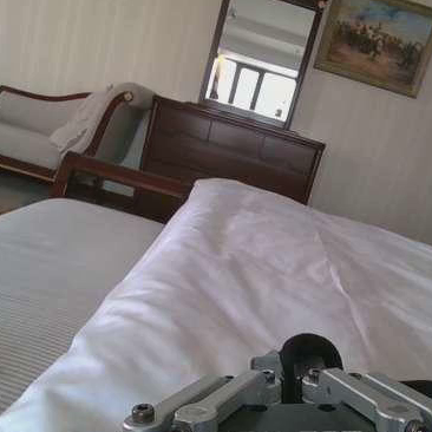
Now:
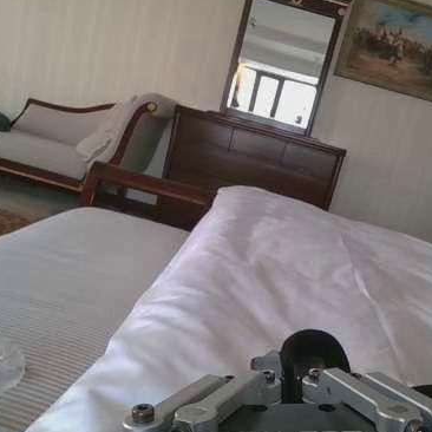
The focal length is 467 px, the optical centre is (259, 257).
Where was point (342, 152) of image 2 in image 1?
[322, 146]
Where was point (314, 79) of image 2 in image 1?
[294, 72]
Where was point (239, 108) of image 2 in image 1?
[218, 99]
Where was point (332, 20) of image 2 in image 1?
[312, 13]
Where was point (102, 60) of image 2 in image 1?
[77, 48]
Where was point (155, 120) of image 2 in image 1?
[131, 111]
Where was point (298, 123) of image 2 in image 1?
[277, 116]
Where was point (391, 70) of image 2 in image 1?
[370, 64]
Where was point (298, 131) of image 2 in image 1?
[277, 124]
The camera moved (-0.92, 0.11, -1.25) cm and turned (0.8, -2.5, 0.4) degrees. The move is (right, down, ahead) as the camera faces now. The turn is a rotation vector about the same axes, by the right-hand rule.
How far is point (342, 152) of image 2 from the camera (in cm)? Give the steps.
Match in image 1: (322, 146)
Lens distortion: small
With the camera's turn undone = (322, 146) rotated by (-0.8, 2.5, -0.4) degrees = (342, 152)
Disparity in x = 342 - 342 = 0 px, too small to triangulate
Estimated depth ≈ 307.9 cm
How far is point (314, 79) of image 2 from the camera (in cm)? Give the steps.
Match in image 1: (294, 72)
Lens distortion: small
With the camera's turn undone = (294, 72) rotated by (-0.8, 2.5, -0.4) degrees = (313, 78)
Disparity in x = 313 - 314 = -1 px, too small to triangulate
Estimated depth ≈ 336.9 cm
